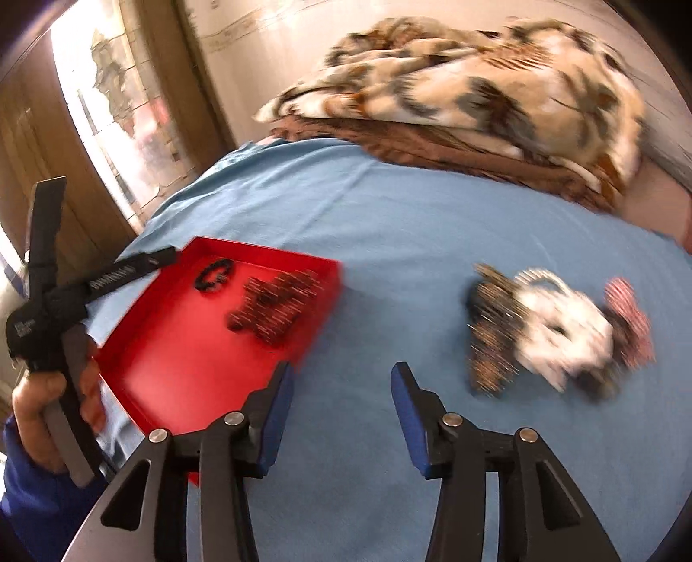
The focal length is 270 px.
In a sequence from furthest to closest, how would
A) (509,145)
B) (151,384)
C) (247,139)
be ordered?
(247,139), (509,145), (151,384)

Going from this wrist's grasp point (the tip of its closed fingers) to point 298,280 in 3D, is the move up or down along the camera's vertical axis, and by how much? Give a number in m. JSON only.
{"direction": "up", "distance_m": 0.053}

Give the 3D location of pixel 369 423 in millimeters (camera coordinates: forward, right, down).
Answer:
(185, 21, 95)

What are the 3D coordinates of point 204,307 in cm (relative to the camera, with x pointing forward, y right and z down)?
(28.6, -16.3, 1.1)

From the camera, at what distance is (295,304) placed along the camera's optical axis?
0.725ft

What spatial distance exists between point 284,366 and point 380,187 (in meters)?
0.374

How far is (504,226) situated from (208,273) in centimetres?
40.4

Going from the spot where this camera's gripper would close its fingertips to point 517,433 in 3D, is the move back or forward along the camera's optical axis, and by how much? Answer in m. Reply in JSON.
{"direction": "back", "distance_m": 0.062}

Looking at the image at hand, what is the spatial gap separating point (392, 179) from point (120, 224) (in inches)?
36.12

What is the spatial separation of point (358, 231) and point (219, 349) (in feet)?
0.723

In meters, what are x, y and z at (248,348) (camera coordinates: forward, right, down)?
(0.242, -0.090, 0.049)

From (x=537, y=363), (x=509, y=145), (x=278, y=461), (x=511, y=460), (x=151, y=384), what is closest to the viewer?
(x=511, y=460)

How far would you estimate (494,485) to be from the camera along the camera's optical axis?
13.0 cm

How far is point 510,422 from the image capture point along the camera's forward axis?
6.25 inches

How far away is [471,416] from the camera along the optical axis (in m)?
0.171

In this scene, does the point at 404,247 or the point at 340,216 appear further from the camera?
the point at 340,216

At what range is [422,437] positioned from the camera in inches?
2.90

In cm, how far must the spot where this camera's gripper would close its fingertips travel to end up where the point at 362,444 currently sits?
8.6

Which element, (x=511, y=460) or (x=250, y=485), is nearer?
(x=511, y=460)

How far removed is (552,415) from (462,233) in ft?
0.774

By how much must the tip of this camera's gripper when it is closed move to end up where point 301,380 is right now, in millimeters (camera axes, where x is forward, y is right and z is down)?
(89, -35, 34)

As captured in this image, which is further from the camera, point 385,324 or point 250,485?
point 385,324

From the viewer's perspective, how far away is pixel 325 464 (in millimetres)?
167

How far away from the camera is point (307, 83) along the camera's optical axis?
0.498 meters

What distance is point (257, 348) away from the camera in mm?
241

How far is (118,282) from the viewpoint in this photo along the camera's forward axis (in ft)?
0.419

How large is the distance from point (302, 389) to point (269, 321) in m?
0.064
